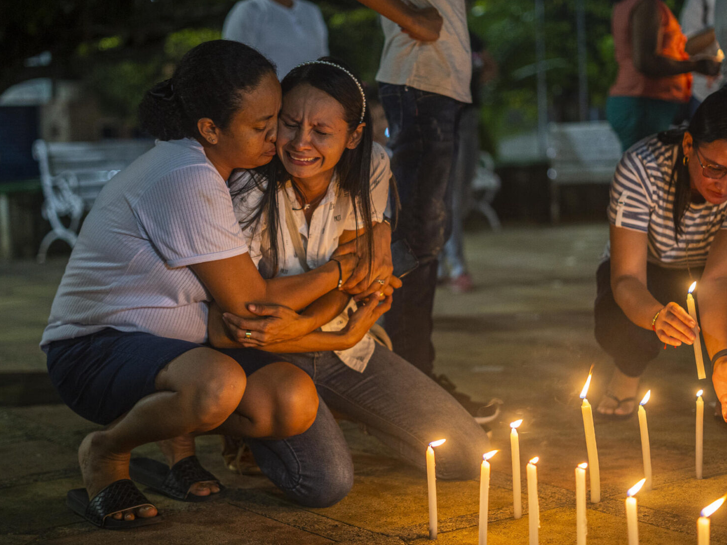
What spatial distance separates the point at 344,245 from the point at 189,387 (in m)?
0.73

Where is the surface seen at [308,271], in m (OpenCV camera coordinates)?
(-0.16, 0.00, 3.04)

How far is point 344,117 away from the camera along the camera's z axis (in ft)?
9.93

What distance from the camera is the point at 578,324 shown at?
5.54 metres

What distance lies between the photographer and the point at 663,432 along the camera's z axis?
3528mm

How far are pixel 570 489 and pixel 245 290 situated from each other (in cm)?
109

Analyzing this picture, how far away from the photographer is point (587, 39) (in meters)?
30.5

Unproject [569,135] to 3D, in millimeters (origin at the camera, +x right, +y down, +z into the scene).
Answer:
(2426, -1613, 12127)

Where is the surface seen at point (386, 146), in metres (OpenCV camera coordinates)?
(0.11, -0.63, 5.13)

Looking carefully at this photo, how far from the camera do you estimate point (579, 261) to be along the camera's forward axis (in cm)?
839

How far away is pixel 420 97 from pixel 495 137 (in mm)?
28127

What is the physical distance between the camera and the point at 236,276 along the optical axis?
281 centimetres

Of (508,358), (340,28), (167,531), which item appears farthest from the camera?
(340,28)

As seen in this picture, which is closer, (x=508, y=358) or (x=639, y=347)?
(x=639, y=347)

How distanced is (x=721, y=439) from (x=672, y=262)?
63cm

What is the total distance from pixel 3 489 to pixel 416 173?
180 centimetres

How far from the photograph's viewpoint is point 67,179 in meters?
10.0

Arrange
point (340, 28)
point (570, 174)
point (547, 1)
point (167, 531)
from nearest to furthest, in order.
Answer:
point (167, 531) < point (570, 174) < point (340, 28) < point (547, 1)

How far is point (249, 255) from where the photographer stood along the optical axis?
2852 mm

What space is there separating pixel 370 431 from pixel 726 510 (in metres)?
1.10

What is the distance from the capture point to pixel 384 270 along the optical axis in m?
3.20

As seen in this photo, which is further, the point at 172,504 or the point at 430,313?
the point at 430,313

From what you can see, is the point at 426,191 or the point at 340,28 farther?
the point at 340,28
